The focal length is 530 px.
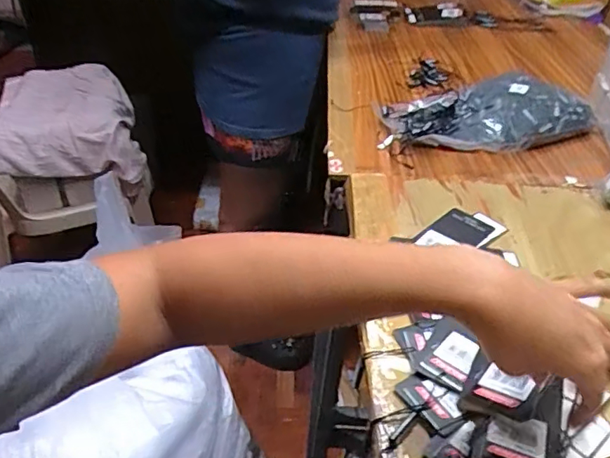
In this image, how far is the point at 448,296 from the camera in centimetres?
28.2

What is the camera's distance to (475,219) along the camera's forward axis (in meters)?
0.57

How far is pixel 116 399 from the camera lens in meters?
0.80

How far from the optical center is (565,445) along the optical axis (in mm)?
355

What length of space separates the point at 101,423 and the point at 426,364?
0.55 m

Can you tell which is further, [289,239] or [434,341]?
[434,341]

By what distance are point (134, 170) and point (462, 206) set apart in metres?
0.92

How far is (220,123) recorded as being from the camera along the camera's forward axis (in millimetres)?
1094

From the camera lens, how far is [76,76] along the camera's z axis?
4.487 ft

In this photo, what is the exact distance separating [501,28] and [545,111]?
0.54 metres

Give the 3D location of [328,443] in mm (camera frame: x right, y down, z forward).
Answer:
(43, 387, 964)

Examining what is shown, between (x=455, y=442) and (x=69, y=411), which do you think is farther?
(x=69, y=411)

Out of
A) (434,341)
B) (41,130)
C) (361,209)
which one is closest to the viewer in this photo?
(434,341)

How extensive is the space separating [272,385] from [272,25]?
0.89 m

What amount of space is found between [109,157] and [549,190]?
0.94m

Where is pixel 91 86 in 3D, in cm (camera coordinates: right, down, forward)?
(-53.7, -35.7, 132.6)

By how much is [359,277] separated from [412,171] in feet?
1.25

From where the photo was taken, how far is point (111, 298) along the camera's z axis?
0.28m

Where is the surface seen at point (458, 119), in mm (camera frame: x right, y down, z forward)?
(202, -145, 711)

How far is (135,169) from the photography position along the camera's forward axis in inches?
50.60

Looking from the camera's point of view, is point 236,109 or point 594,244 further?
point 236,109

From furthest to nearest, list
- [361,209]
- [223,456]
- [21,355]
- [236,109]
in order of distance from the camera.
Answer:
1. [236,109]
2. [223,456]
3. [361,209]
4. [21,355]

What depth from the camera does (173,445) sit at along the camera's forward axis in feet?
2.57
